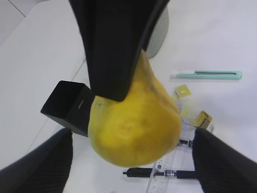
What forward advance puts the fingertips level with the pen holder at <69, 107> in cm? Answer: 21.5 cm
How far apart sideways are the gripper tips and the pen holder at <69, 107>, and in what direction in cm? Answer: 11.0 cm to the left
